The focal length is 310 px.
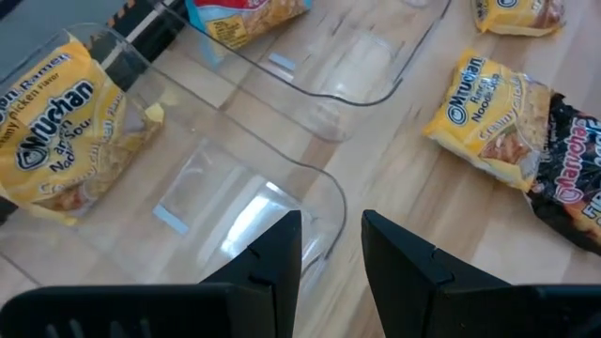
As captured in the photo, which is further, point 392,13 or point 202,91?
point 392,13

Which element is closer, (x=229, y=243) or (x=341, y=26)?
(x=229, y=243)

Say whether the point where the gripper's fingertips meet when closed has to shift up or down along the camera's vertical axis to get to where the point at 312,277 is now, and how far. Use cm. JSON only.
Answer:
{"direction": "down", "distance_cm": 8.1}

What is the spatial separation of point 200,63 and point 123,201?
17.2 centimetres

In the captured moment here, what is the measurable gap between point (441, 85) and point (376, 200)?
0.536ft

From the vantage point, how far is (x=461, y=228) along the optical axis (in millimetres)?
310

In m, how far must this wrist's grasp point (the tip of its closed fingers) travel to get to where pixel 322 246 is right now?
0.20

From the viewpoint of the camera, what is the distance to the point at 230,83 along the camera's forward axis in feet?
1.12

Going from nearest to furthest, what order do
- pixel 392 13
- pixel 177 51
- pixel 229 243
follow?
pixel 229 243 < pixel 177 51 < pixel 392 13

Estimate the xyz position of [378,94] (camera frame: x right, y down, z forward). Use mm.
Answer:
(87, -90, 349)

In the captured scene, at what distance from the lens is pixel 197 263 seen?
286 millimetres

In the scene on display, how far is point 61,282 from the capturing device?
0.27 m

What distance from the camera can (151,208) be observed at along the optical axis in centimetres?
29.7

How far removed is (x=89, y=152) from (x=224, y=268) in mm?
244

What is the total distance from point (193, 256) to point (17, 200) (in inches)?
5.52

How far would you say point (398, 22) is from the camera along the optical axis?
378 mm

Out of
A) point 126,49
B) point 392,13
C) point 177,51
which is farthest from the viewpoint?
point 392,13

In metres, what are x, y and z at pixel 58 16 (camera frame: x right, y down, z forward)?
(-0.267, -0.170, 0.329)

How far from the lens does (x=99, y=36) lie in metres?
0.31

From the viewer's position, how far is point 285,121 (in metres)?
0.33

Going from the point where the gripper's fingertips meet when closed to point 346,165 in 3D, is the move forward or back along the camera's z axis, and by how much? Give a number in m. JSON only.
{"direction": "forward", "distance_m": 0.213}

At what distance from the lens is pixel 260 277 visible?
0.199 feet

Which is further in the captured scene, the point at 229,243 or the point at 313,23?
the point at 313,23

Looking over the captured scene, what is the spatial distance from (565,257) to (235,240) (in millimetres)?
335

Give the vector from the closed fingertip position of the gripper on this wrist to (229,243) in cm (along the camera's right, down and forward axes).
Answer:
(-8.1, 5.0, 18.3)

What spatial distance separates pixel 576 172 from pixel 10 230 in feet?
1.76

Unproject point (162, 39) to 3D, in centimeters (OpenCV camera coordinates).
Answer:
(-16.0, -15.1, 34.3)
